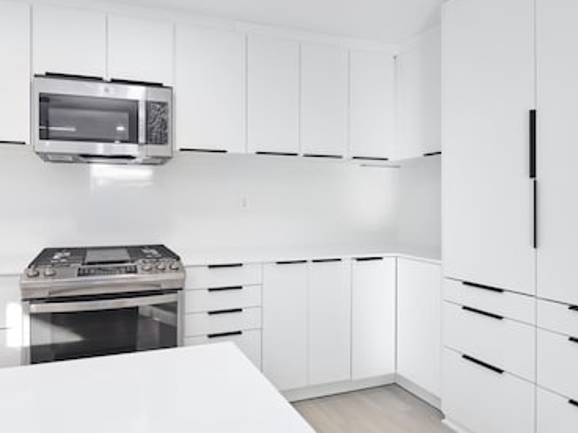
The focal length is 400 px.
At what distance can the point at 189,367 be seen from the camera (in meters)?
0.85

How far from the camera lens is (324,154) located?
2.89 m

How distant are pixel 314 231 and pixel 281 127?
0.92 metres

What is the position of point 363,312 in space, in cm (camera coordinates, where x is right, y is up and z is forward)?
(45, -63, 281)

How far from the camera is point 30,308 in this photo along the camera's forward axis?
1.77 m

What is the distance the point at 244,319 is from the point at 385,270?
1048 millimetres

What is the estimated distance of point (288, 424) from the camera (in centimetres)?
69

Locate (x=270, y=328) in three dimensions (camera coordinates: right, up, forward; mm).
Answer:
(-135, -680, 2488)

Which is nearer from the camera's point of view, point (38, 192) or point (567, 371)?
point (567, 371)

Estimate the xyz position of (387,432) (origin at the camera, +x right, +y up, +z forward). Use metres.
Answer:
(0.50, -1.18, 2.38)

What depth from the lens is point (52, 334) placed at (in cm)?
183

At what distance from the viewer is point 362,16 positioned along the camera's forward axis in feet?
8.58

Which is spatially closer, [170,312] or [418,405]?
[170,312]

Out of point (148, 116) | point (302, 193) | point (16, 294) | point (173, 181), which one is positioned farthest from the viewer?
point (302, 193)

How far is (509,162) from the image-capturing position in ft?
6.82

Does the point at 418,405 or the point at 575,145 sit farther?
the point at 418,405

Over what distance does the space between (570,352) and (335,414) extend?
4.08ft

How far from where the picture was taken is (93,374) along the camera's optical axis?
0.78 m

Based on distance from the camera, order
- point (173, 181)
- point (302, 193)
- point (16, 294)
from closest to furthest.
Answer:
1. point (16, 294)
2. point (173, 181)
3. point (302, 193)

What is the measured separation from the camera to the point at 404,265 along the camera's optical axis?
2852 millimetres

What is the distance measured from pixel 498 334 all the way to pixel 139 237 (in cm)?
208

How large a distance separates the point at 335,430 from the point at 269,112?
6.38 feet

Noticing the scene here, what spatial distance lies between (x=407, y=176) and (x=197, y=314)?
209cm
